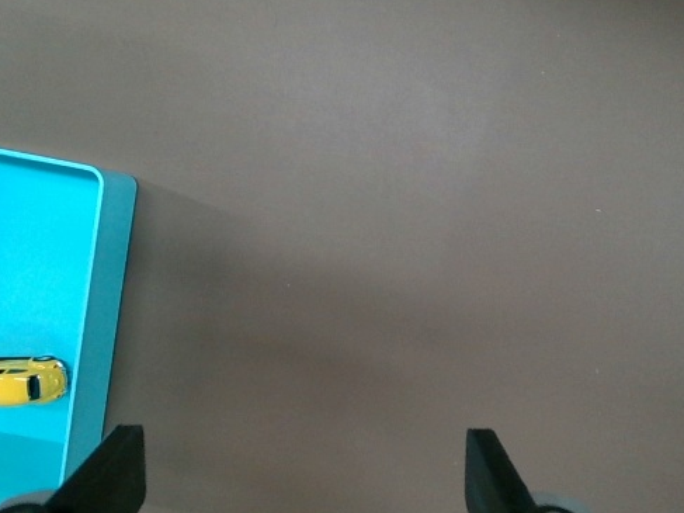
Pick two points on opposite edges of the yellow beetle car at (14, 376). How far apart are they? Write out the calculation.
Physical size ≈ 4.7 cm
Edges: (14, 359), (14, 405)
Apparent size = 405 - 359 = 46 px
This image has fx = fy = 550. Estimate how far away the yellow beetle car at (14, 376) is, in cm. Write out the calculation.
Depth = focal length * physical size / apparent size = 550 * 4.7 / 46 = 56.2 cm
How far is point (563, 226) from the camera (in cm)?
56.1
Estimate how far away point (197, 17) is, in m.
0.540
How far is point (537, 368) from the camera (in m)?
0.578
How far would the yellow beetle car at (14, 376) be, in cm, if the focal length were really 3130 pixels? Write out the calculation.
Depth = focal length * physical size / apparent size = 3130 * 4.7 / 46 = 319.8 cm
